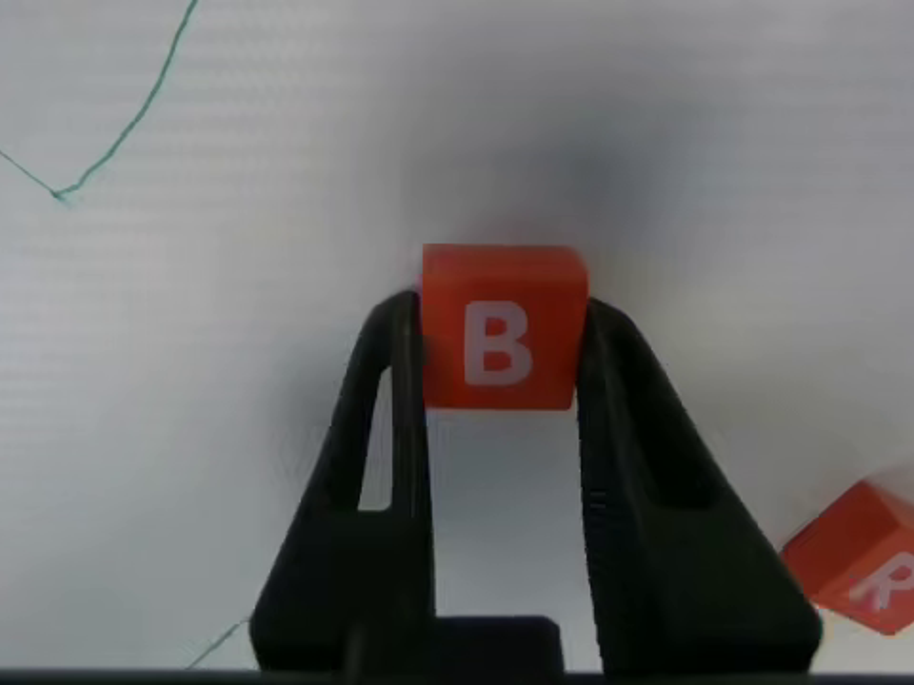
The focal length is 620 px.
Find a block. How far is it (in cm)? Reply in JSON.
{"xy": [501, 293], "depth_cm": 10.9}
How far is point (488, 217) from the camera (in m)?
0.119
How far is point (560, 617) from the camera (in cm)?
17.4
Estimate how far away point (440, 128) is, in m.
0.111
